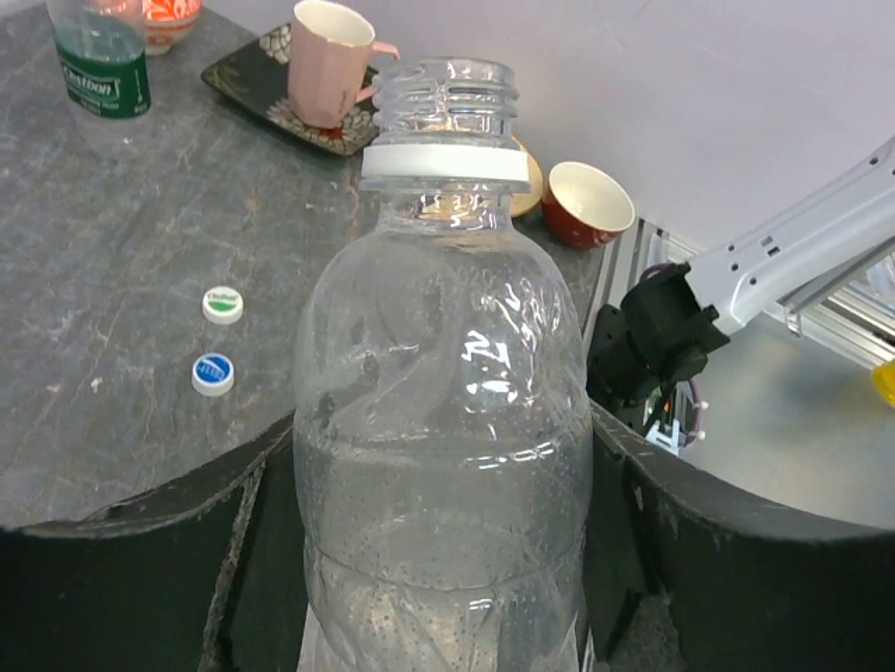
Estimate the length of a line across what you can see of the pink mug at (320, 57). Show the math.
Physical size ≈ 10.5 cm
Edge pixels: (291, 29), (364, 98)
Size in pixels = √((364 - 291)² + (98 - 29)²) = 100 px
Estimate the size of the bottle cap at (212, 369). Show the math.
Physical size ≈ 3.4 cm
Edge pixels: (212, 353), (212, 396)
Size in pixels = 396 - 353 = 43 px
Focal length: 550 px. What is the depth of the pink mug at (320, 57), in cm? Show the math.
Depth = focal length × physical size / size in pixels = 550 × 10.5 / 100 = 57.8 cm
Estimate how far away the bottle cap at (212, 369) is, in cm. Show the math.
Depth = focal length × physical size / size in pixels = 550 × 3.4 / 43 = 43.5 cm
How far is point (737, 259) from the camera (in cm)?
43.3
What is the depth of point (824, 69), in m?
0.59
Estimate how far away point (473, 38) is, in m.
0.68
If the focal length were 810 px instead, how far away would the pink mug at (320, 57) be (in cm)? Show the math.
Depth = focal length × physical size / size in pixels = 810 × 10.5 / 100 = 85.0 cm
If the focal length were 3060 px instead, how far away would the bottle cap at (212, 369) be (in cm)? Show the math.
Depth = focal length × physical size / size in pixels = 3060 × 3.4 / 43 = 242.0 cm
